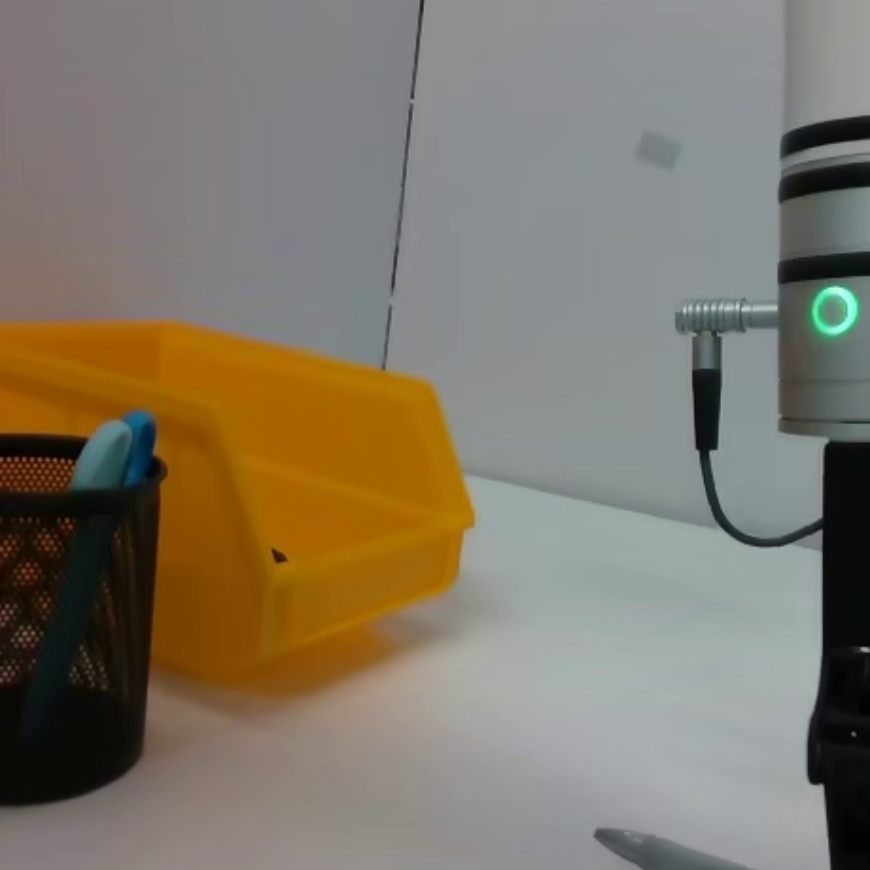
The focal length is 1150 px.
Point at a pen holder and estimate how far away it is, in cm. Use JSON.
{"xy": [34, 636], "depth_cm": 36.5}
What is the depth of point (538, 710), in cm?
49.9
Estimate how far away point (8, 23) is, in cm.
53.4
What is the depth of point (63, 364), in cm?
48.6
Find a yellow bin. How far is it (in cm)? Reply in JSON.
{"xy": [292, 504], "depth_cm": 59.1}
